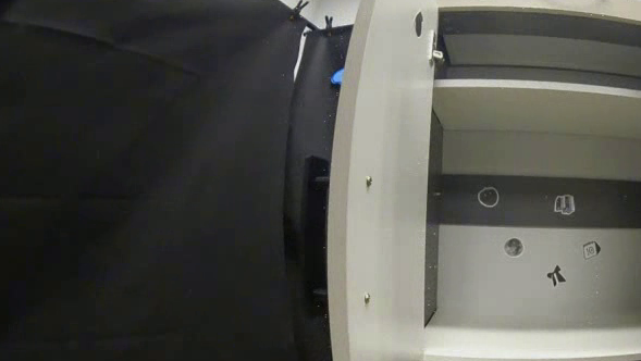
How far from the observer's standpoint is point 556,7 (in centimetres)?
39.1

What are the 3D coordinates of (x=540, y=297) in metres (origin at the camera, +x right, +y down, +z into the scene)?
(0.417, 0.261, 0.541)

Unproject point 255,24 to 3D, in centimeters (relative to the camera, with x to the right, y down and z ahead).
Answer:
(-24.8, -53.3, 97.0)

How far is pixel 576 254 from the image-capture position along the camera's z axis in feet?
1.711

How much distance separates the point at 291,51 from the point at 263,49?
12.9 centimetres

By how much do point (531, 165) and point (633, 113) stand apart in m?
0.244

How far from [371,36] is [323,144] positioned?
34.17 inches

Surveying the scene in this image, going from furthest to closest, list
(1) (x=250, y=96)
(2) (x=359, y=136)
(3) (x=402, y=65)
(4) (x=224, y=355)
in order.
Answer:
(1) (x=250, y=96)
(4) (x=224, y=355)
(3) (x=402, y=65)
(2) (x=359, y=136)

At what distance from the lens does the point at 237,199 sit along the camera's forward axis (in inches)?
36.63

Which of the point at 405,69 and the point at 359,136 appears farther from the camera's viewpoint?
the point at 405,69

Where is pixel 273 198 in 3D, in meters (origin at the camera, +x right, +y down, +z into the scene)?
(-0.141, 0.056, 1.033)

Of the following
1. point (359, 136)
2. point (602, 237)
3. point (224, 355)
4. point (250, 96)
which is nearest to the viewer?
point (359, 136)

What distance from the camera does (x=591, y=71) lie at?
1.773ft

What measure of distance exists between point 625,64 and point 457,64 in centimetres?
36.3

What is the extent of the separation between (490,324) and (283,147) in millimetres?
811

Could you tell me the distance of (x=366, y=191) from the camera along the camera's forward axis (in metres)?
0.250

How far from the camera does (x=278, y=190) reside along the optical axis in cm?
104.6

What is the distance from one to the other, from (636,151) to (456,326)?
0.559 metres

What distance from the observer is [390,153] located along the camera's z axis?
297 millimetres

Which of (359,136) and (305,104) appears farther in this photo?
(305,104)

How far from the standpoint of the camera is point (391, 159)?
300 millimetres

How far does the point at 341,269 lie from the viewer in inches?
8.49

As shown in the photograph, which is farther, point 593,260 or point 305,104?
point 305,104
